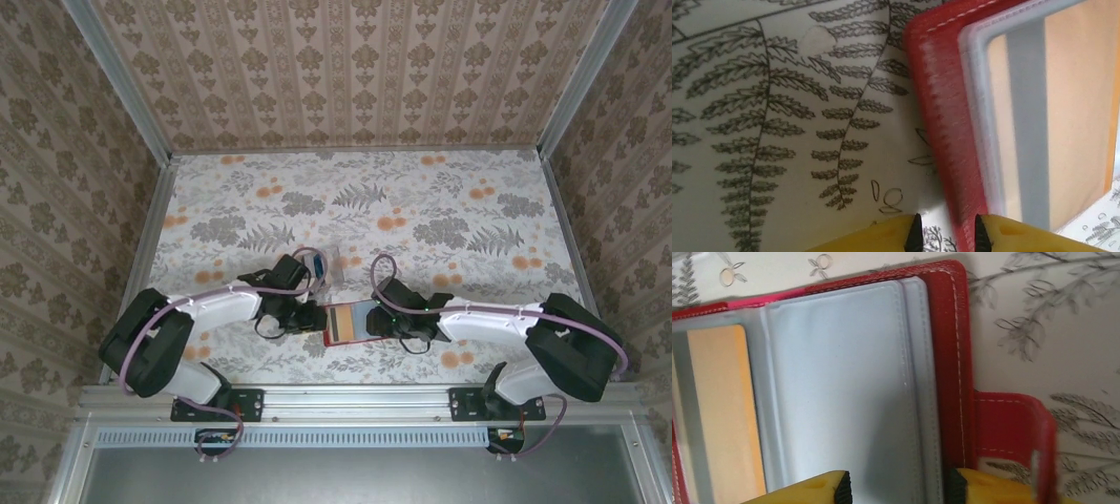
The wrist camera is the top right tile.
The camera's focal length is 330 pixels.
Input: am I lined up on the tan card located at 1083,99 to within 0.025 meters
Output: no
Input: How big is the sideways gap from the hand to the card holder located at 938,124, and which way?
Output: left by 0.003 meters
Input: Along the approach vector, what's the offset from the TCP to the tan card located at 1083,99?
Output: 0.029 meters
